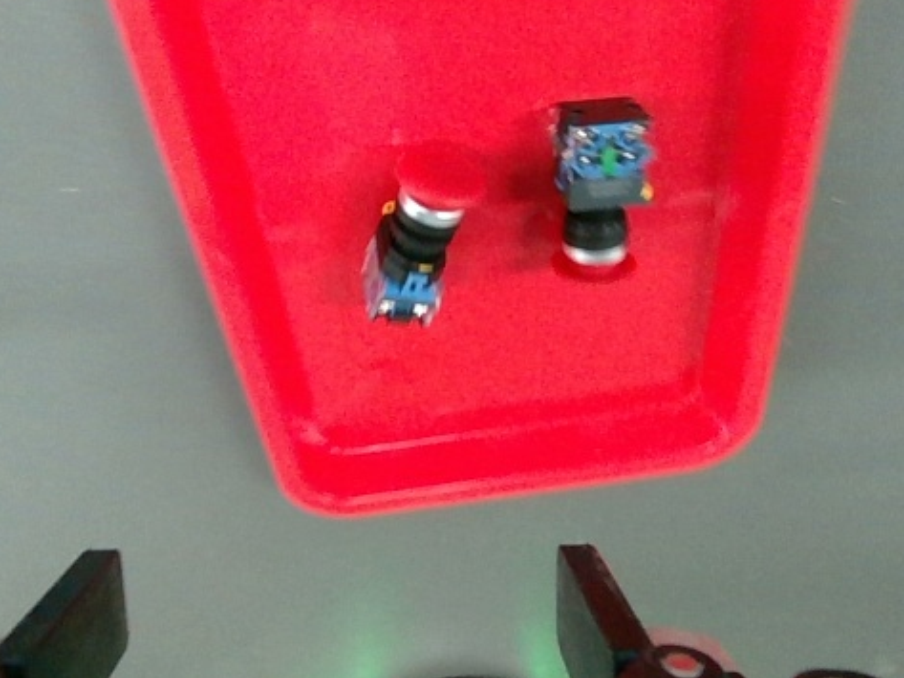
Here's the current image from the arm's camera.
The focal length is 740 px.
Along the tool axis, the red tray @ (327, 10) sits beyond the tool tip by 14.1 centimeters.
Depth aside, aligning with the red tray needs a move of 1.4 centimeters left and 17.0 centimeters up.
